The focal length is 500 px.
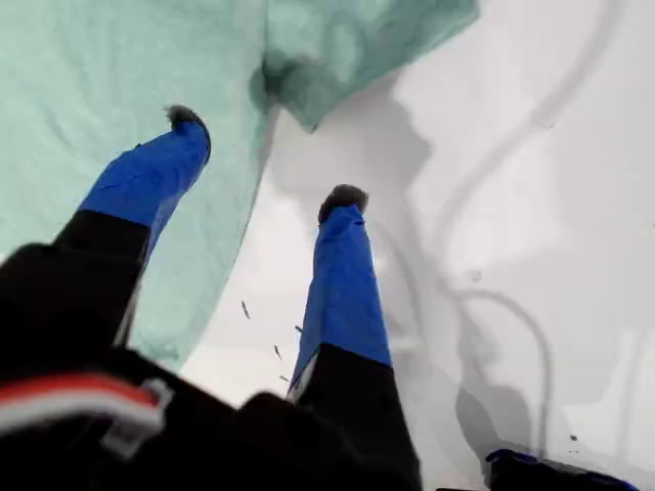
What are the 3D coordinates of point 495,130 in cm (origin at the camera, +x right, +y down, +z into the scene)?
(8.7, -5.8, 25.5)

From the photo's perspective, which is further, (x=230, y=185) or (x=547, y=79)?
(x=230, y=185)

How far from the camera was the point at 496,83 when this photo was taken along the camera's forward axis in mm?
249

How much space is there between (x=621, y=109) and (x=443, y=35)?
89 millimetres

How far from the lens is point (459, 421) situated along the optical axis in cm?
31.1

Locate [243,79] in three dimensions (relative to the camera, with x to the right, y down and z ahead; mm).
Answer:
(-47, -97, 292)

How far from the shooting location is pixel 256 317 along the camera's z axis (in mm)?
350

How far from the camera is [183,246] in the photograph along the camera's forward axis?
1.169 ft

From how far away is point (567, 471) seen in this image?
0.943ft

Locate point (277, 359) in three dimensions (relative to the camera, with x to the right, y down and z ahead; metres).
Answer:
(-0.033, 0.080, 0.353)

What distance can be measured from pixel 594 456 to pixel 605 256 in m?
0.117

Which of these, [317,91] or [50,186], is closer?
[317,91]

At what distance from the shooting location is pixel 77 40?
0.334 meters

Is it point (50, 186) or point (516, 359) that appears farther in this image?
point (50, 186)

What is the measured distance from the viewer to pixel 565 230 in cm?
25.5

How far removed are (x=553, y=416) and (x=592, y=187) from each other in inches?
5.15

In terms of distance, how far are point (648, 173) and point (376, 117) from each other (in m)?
0.134

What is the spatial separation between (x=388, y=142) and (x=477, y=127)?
1.87 inches

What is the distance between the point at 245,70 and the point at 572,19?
0.169 m

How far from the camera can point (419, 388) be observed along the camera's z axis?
1.037ft

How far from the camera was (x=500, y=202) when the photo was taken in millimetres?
264
